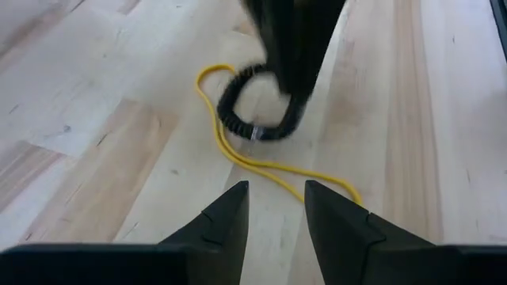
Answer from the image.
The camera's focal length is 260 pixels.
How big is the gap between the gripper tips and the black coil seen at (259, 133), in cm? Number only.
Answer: 4.8
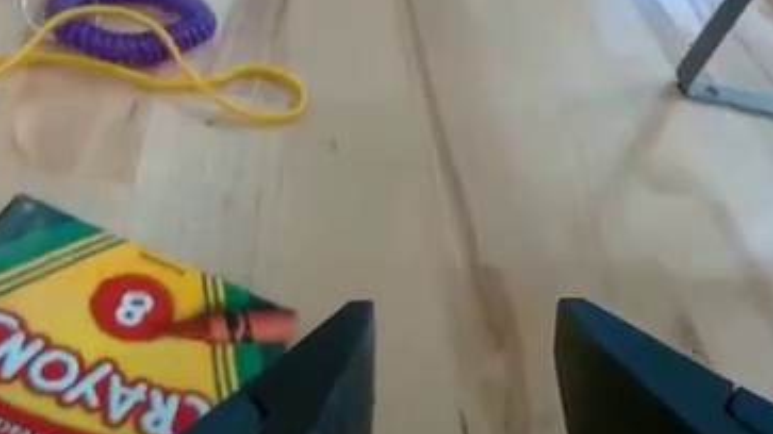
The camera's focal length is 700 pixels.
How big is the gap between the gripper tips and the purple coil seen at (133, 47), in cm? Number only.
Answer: 17.7
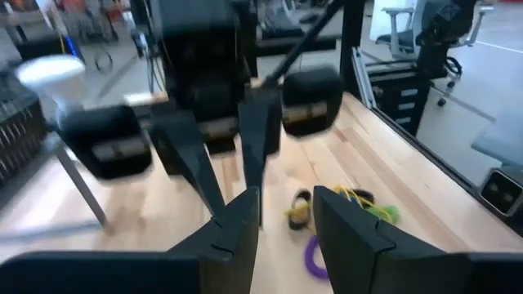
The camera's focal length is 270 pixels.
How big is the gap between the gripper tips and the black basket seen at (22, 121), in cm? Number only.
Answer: 28.5
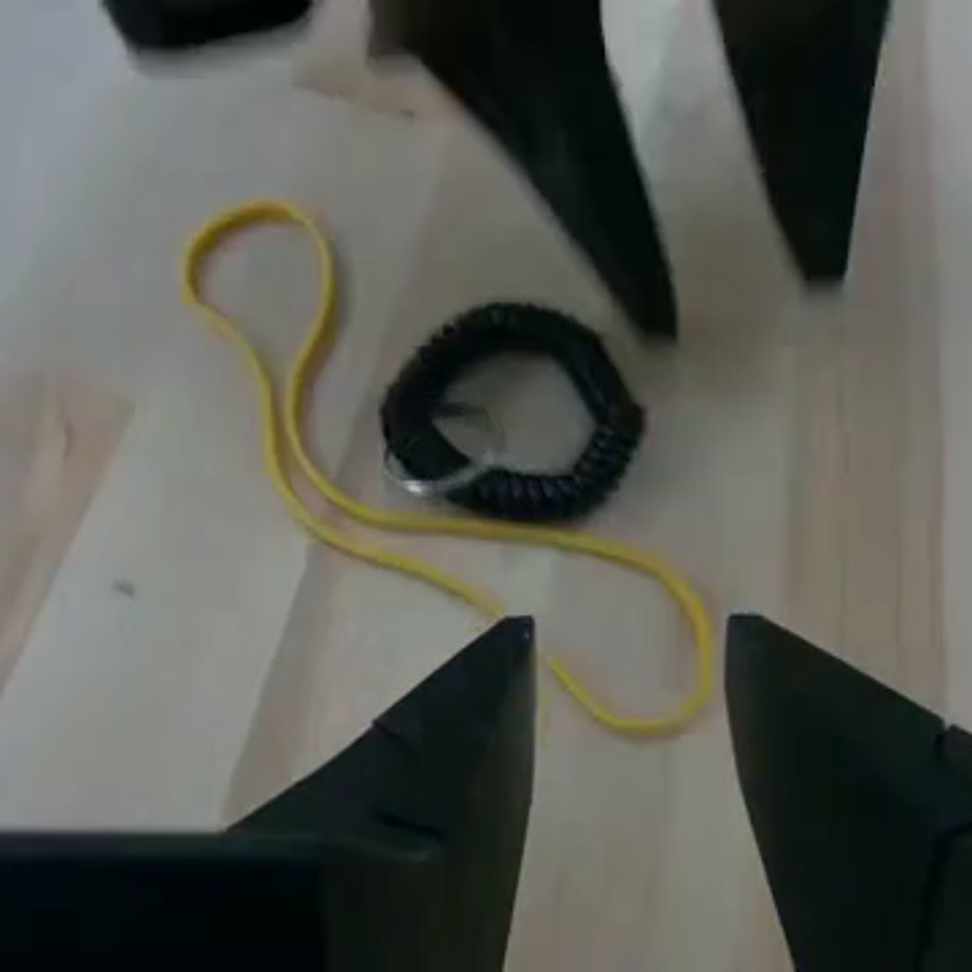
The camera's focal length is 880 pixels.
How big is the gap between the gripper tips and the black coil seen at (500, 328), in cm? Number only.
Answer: 8.6
